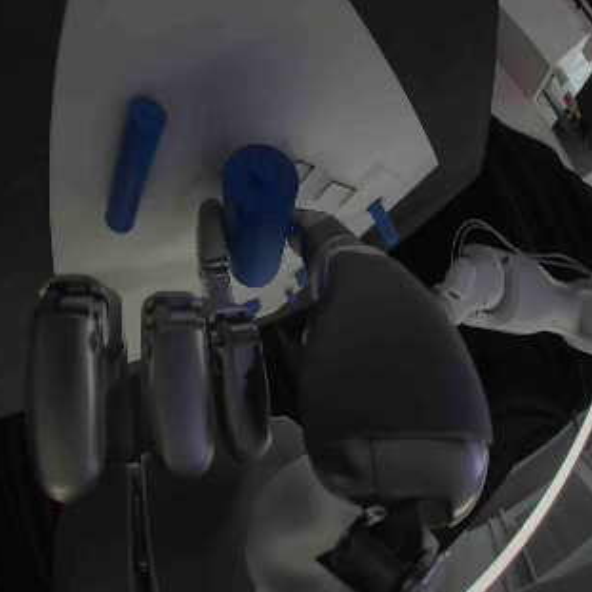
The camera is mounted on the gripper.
Depth check: is the spot at pixel (x=421, y=52) in front of the spot at pixel (x=174, y=29) from the camera's point of view?
Answer: No
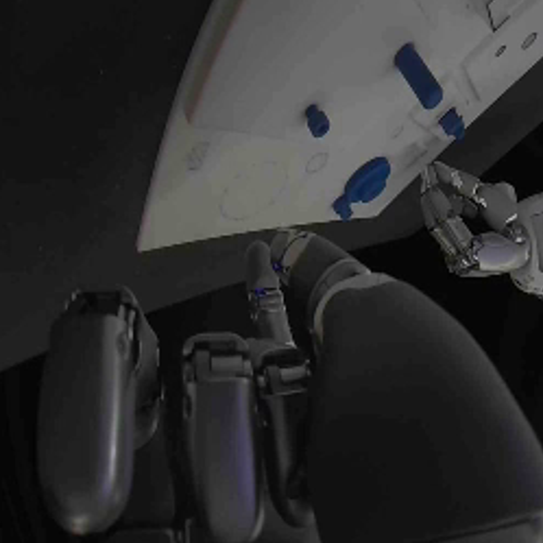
Depth check: is the spot at pixel (x=192, y=219) in front of the spot at pixel (x=208, y=99) from the camera's point of view?
Answer: No
